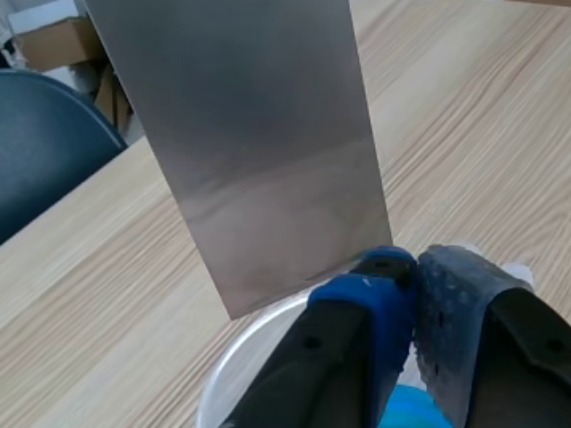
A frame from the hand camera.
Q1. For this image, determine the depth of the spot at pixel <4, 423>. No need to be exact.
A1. Around 33 cm.

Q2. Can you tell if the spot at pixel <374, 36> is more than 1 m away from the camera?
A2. no

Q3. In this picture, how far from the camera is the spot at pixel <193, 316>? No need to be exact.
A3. Around 35 cm.

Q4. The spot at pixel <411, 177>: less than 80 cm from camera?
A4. yes

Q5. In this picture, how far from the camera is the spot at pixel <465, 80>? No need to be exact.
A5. The camera is 46 cm from the spot at pixel <465, 80>.

